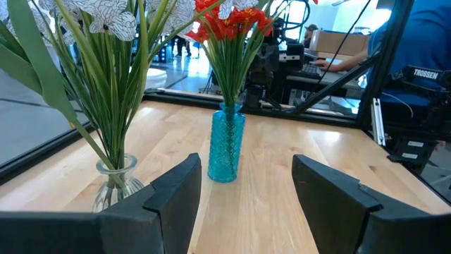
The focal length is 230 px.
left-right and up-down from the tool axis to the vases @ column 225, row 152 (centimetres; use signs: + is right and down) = [-1.5, 10.5]
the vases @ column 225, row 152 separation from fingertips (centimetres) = 26.0
